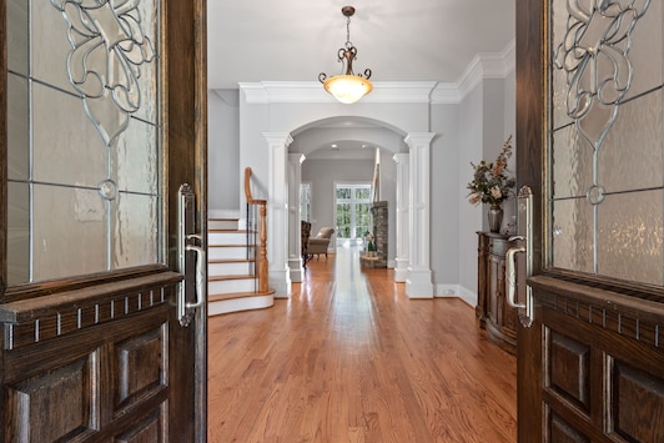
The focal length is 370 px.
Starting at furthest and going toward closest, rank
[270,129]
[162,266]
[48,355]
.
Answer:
[270,129] → [162,266] → [48,355]

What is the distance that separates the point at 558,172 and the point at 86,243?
1.23 meters

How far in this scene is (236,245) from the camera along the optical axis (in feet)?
15.6

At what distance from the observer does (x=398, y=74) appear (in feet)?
14.8

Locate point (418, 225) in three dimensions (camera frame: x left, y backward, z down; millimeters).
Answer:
(-1193, -4943, 50)

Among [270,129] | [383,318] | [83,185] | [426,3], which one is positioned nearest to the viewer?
[83,185]

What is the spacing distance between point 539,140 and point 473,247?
11.8 feet

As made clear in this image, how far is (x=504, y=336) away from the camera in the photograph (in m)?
2.85

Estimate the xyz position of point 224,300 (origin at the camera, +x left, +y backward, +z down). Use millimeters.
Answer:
(1182, -4113, 867)

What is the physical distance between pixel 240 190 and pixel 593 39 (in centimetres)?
508

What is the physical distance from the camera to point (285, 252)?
16.5 feet

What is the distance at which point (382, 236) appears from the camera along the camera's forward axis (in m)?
8.43

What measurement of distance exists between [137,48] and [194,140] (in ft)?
0.92

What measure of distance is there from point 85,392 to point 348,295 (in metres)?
4.45

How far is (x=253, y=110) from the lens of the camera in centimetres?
509

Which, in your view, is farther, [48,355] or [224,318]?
[224,318]

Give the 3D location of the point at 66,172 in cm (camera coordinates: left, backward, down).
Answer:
(58, -83, -11)

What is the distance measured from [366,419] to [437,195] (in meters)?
3.53

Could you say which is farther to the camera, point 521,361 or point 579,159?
point 521,361

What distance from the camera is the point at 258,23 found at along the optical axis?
3.51 metres

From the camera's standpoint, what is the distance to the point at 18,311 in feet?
2.09

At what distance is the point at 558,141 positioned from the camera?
101cm

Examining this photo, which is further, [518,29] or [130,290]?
[518,29]
